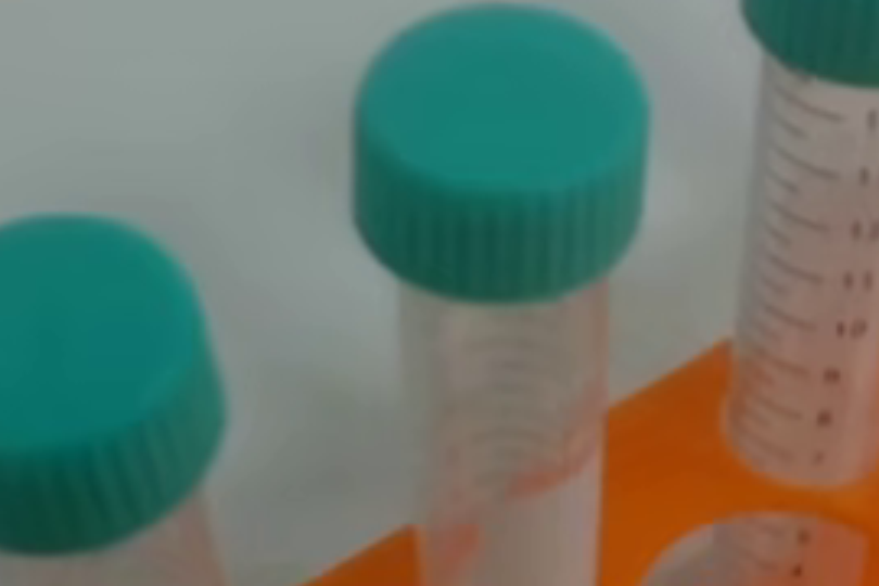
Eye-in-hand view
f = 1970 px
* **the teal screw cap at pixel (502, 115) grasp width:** 0.021 meters
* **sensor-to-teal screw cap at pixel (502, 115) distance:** 0.141 meters
